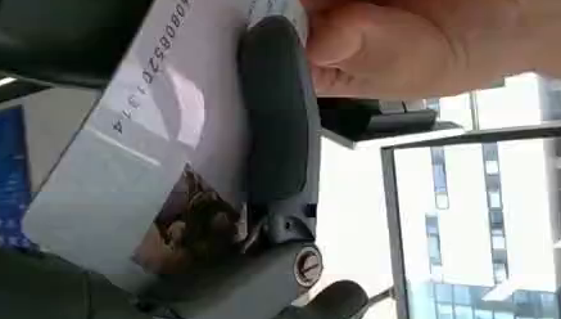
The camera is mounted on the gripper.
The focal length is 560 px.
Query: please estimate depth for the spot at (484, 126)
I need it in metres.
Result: ~3.72 meters
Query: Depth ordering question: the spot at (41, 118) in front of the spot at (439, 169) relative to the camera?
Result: no
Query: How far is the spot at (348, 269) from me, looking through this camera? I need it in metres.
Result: ~3.61 meters
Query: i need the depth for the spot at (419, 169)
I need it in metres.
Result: ~4.03 meters
